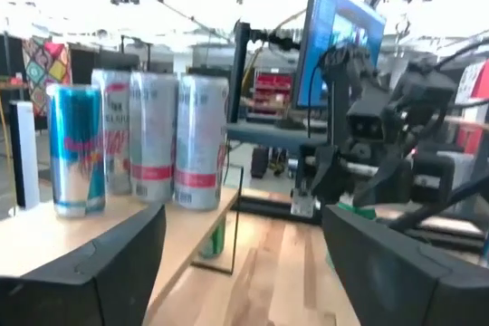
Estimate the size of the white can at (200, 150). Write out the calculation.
Real size ≈ 14.7 cm
Endpoints: (197, 208), (204, 77)
Apparent size = √((204 - 197)² + (208 - 77)²) = 131 px
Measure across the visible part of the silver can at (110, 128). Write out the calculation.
Real size ≈ 15.0 cm
Endpoints: (110, 71), (110, 193)
Apparent size = 193 - 71 = 122 px
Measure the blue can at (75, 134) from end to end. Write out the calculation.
Real size ≈ 13.6 cm
Endpoints: (73, 86), (80, 216)
Apparent size = √((80 - 73)² + (216 - 86)²) = 130 px
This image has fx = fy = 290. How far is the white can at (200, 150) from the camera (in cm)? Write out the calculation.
Distance from the camera = focal length × real size / apparent size = 290 × 14.7 / 131 = 32.5 cm
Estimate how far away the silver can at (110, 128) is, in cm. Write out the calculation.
Distance from the camera = focal length × real size / apparent size = 290 × 15.0 / 122 = 35.7 cm
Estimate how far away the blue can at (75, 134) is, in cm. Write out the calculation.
Distance from the camera = focal length × real size / apparent size = 290 × 13.6 / 130 = 30.3 cm
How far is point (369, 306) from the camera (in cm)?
7.9
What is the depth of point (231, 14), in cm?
477.6
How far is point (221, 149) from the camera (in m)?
0.342
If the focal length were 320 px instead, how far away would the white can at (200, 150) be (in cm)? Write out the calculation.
Distance from the camera = focal length × real size / apparent size = 320 × 14.7 / 131 = 35.9 cm
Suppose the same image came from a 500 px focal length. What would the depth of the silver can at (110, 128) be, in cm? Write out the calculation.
Distance from the camera = focal length × real size / apparent size = 500 × 15.0 / 122 = 61.5 cm
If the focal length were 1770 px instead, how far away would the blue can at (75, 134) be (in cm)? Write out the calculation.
Distance from the camera = focal length × real size / apparent size = 1770 × 13.6 / 130 = 185.2 cm
